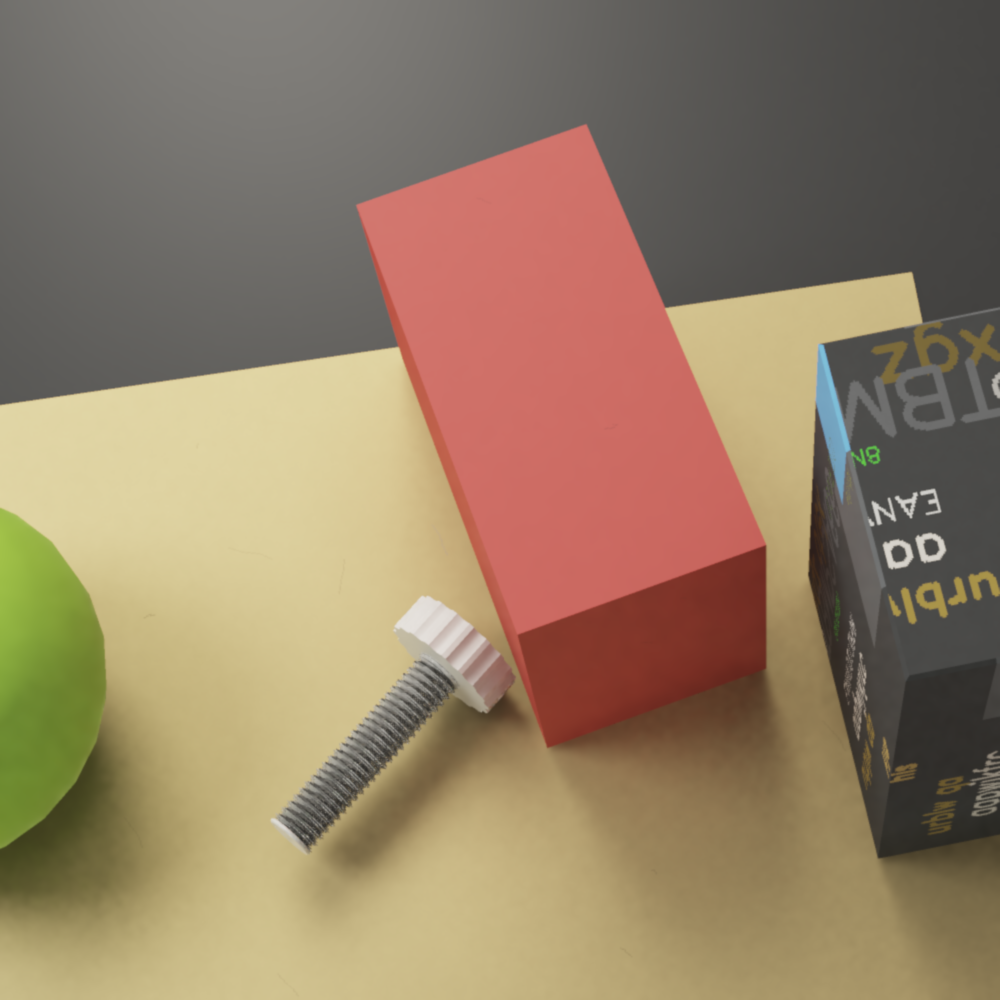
Euclidean distance the spot at x=242, y=187 to the block at pixel x=571, y=435	6.3 inches
depth of the bolt at pixel x=400, y=714	21.7 inches
distance camera to the block at pixel x=571, y=435	20.2 inches
measured distance the bolt at pixel x=400, y=714 to the spot at x=874, y=756	4.2 inches
camera depth of the spot at x=874, y=756	20.1 inches
front-most of the spot at x=842, y=549, the spot at x=454, y=159	the spot at x=842, y=549
camera depth of the spot at x=486, y=235	21.0 inches
